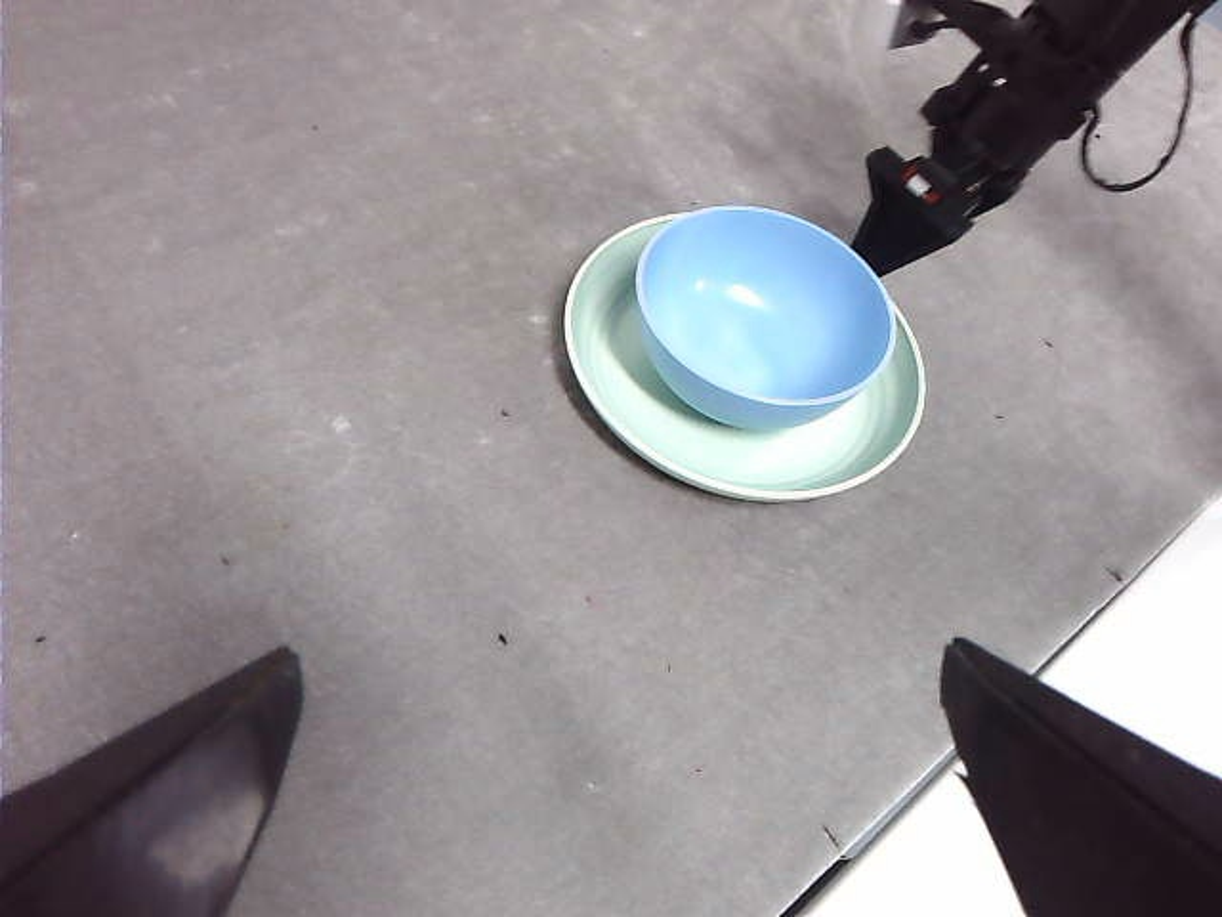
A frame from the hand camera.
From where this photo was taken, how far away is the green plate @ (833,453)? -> approx. 18.4 in
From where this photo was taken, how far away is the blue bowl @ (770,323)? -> approx. 19.7 in
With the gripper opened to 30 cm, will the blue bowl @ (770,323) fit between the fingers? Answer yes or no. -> yes
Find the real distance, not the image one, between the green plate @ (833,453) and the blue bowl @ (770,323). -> approx. 3.4 in
